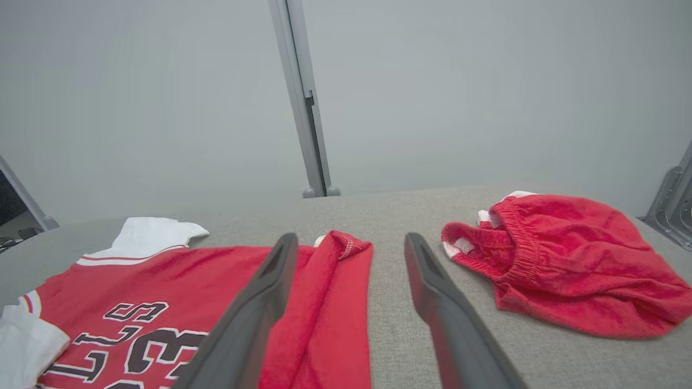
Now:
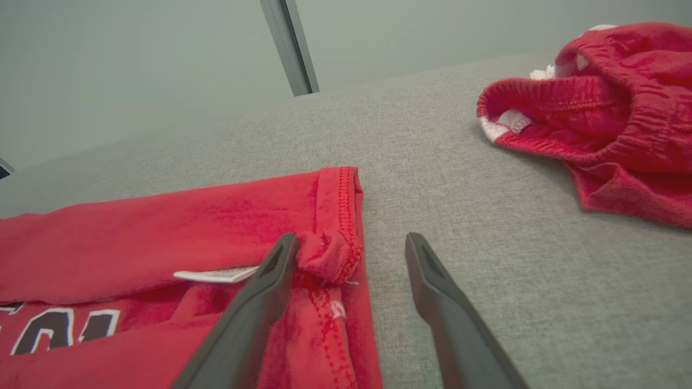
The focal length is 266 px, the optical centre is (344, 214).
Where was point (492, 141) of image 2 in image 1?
[450, 257]
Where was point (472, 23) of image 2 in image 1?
[451, 149]
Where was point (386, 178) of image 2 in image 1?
[382, 275]
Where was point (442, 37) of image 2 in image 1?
[429, 156]
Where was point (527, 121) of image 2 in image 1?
[472, 247]
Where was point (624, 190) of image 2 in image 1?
[515, 299]
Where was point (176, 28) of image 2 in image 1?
[225, 128]
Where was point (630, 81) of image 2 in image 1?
[516, 240]
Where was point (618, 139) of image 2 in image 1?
[509, 271]
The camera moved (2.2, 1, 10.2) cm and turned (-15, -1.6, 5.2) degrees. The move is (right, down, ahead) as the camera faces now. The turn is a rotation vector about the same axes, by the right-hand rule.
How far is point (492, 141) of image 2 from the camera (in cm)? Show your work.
Same point in image 1: (450, 257)
Lens distortion: small
Without the rotation = (450, 257) rotated by (15, 1.6, -5.2) degrees = (459, 177)
Disparity in y = 177 - 141 = 36 px
Pixels from centre = 177 - 214 = -37 px
Depth = (focal length * move down - pixels from centre * move ahead) / disparity = (266 * 1 - (-37) * 10.2) / 36 = (266 - (-377.4)) / 36 = 643.4 / 36 = 17.9 cm
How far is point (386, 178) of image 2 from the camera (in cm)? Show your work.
Same point in image 1: (382, 275)
Lens distortion: small
Without the rotation = (382, 275) rotated by (15, 1.6, -5.2) degrees = (391, 201)
Disparity in y = 201 - 178 = 23 px
Pixels from centre = 201 - 214 = -13 px
Depth = (focal length * move down - pixels from centre * move ahead) / disparity = (266 * 1 - (-13) * 10.2) / 23 = (266 - (-132.6)) / 23 = 398.6 / 23 = 17.3 cm
